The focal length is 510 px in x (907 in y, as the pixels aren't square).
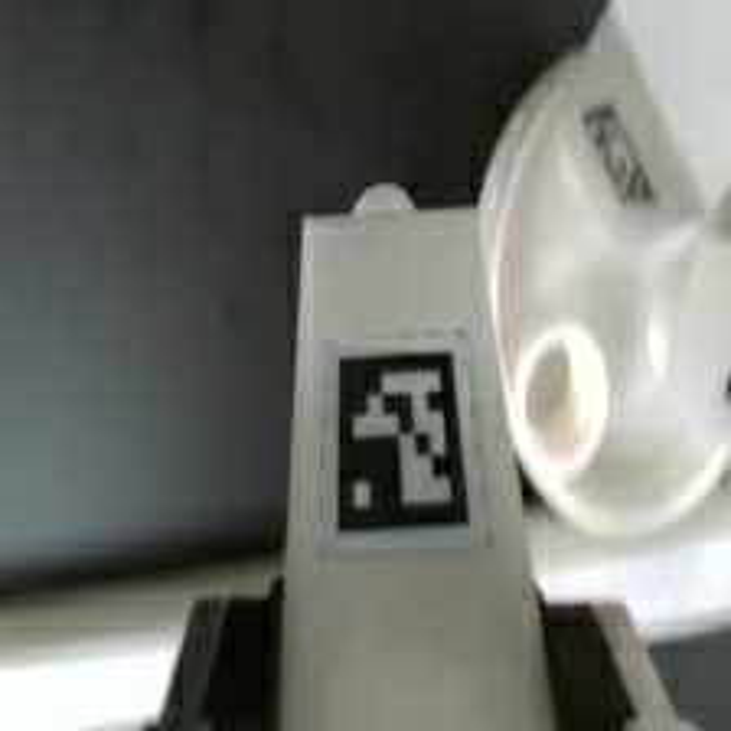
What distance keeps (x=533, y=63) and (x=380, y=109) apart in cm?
5.8

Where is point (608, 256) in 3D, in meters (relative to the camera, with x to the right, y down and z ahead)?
(0.090, -0.022, 0.196)

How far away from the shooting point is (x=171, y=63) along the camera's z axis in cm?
19.0

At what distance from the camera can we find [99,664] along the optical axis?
0.20m

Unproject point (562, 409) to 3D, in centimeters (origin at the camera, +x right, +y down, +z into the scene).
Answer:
(7.6, 1.1, 20.4)

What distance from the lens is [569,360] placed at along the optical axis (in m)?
0.20

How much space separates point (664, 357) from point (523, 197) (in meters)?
0.07

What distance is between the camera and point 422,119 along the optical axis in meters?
0.20

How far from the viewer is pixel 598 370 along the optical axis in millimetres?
201

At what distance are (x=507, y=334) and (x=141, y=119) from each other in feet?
0.47

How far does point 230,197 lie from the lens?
0.20 meters

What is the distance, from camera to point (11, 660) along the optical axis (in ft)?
0.67

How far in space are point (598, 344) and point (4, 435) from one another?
0.23 meters

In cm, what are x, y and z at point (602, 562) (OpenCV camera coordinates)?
(8.7, 4.3, 19.4)

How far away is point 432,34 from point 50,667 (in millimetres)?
203

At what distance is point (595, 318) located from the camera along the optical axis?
19.9 centimetres

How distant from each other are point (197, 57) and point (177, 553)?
0.11m

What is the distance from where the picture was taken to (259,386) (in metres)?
0.21
